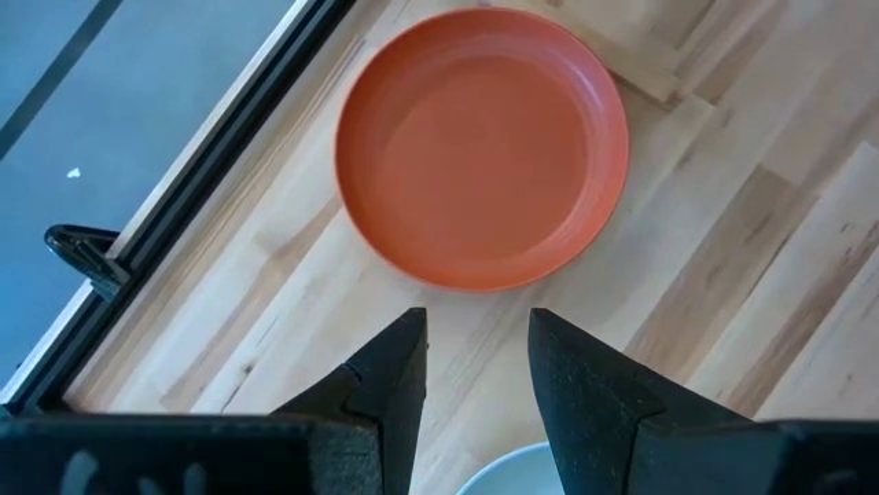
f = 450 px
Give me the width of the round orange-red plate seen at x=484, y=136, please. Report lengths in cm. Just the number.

19.8

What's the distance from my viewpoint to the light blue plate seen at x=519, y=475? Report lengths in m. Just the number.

0.286

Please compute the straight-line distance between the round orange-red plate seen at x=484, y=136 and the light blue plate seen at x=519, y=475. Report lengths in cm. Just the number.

23.2

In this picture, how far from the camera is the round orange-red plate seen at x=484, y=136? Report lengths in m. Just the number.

0.324

